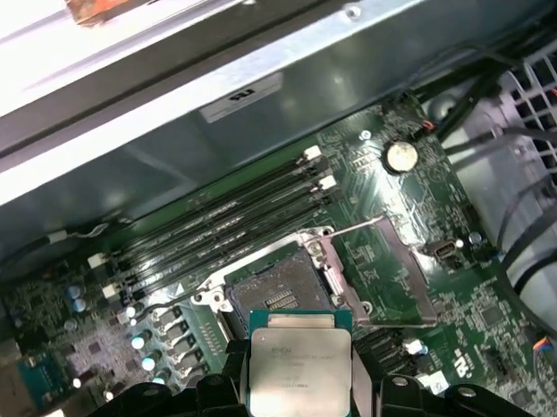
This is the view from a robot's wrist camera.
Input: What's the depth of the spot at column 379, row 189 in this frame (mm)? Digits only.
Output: 236
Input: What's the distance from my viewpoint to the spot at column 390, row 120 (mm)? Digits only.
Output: 239
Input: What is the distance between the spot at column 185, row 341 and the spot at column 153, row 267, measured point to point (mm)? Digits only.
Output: 52
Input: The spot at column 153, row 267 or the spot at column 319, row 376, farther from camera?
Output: spot at column 153, row 267
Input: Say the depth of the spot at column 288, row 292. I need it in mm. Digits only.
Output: 229
